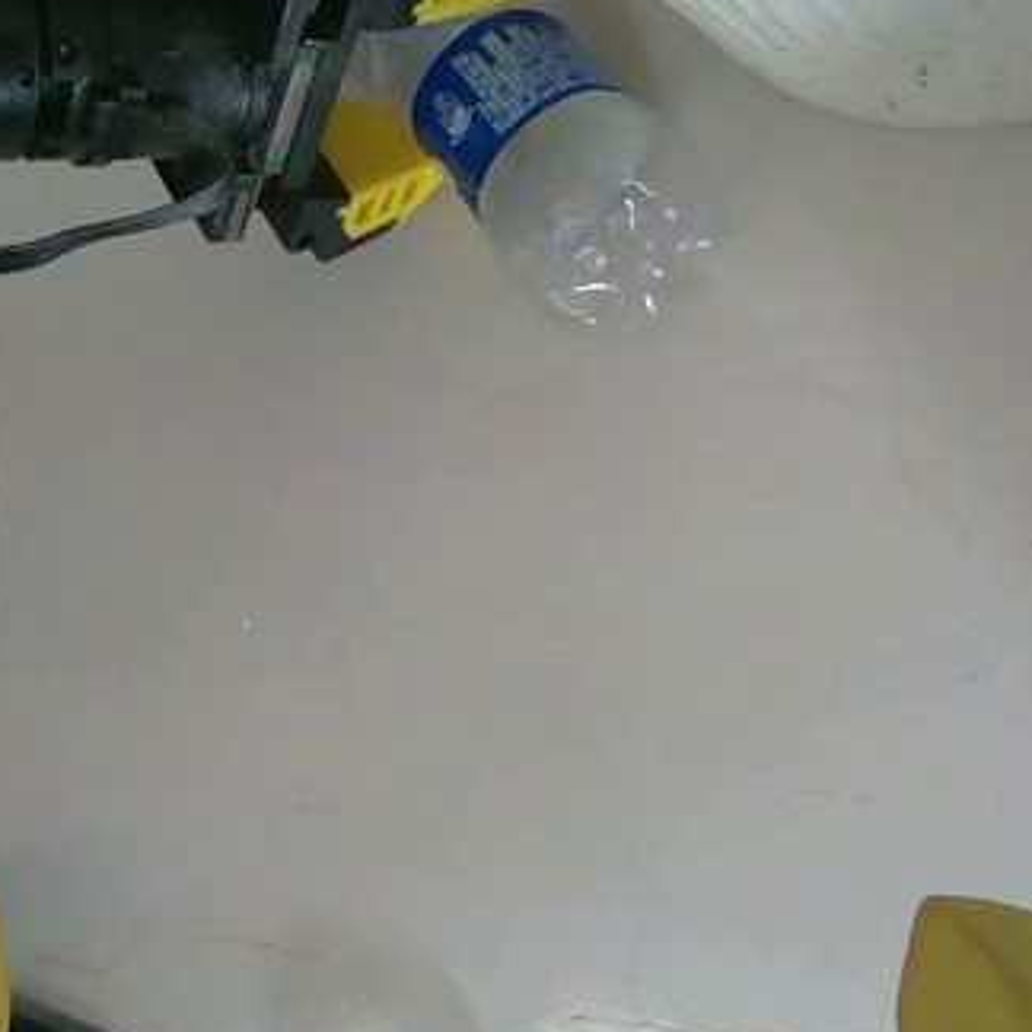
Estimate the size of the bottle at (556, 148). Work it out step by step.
Real span ≈ 9.9 cm
Endpoints: (470, 26), (665, 304)
Span in pixels = sqrt((665 - 470)^2 + (304 - 26)^2) = 340 px
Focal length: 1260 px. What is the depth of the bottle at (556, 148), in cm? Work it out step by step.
Depth = focal length * real span / span in pixels = 1260 * 9.9 / 340 = 36.7 cm
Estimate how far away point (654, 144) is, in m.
0.328
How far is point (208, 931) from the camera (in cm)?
45.6
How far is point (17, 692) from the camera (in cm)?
52.9
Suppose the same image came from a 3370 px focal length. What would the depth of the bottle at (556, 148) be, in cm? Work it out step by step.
Depth = focal length * real span / span in pixels = 3370 * 9.9 / 340 = 98.1 cm
